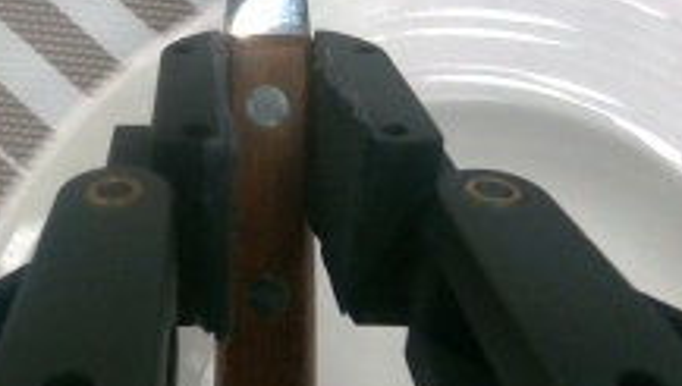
Looking through the camera, the surface at (347, 171) is about 0.089 m away.
The surface at (347, 171) and the surface at (463, 293) sit about 0.022 m from each other.
The z-distance from the camera to the surface at (573, 277) is 0.071 m.
From the viewpoint of this photo, the surface at (224, 196) is 0.082 m away.
From the lens, the surface at (278, 346) is about 0.099 m away.
Measured from the camera, the surface at (463, 293) is 0.075 m away.
